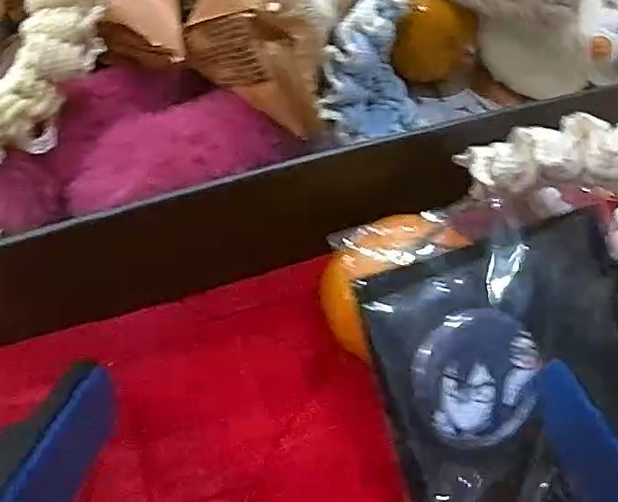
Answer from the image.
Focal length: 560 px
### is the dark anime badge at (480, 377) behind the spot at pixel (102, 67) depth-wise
No.

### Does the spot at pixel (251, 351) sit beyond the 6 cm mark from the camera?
Yes.

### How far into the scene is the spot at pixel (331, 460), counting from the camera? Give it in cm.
12.1 cm.

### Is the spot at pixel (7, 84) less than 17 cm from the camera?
Yes.

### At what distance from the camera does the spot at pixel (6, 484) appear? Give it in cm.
6.8 cm.

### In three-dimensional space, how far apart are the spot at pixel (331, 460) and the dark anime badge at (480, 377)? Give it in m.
0.039 m.

